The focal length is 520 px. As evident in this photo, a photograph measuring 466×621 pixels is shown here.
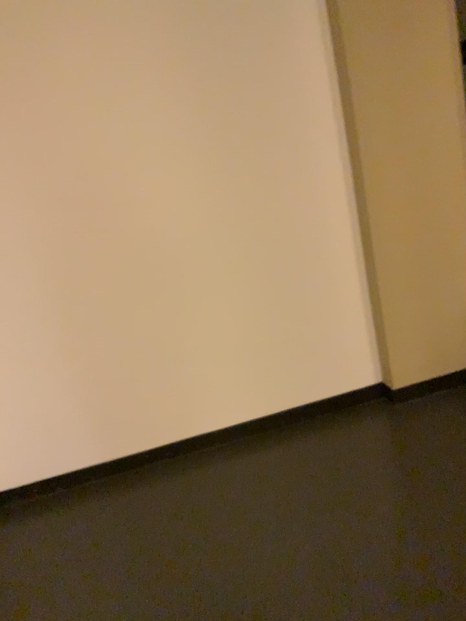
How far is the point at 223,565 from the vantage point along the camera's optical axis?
2004mm

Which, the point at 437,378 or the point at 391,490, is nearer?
the point at 391,490

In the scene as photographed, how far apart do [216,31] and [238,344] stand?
154 cm

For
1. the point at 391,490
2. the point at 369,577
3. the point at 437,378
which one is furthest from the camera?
the point at 437,378

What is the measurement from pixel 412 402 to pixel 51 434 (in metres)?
1.95

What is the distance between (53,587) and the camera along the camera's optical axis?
2088 millimetres

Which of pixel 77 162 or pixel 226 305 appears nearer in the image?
pixel 77 162

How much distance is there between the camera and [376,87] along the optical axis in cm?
254

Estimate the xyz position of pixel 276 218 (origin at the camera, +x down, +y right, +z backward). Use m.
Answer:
(-0.44, 0.23, -2.71)

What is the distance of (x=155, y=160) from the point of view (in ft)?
8.27

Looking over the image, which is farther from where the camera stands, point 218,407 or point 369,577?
point 218,407

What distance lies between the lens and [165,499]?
2498 millimetres

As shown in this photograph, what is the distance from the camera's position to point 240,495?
2420mm

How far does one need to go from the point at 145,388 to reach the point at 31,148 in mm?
1301

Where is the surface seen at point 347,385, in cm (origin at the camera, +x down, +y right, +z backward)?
(47, 66, -299)

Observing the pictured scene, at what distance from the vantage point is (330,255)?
9.23 feet

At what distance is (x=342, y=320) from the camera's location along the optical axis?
2906mm

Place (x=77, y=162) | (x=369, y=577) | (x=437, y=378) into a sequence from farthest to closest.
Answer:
1. (x=437, y=378)
2. (x=77, y=162)
3. (x=369, y=577)

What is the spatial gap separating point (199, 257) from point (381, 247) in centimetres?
95

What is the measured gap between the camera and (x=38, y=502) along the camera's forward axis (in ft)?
8.76

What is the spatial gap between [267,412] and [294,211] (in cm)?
112

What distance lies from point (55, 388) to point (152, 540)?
0.92 metres

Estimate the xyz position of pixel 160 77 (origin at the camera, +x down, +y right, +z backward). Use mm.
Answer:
(-1058, -335, -2443)
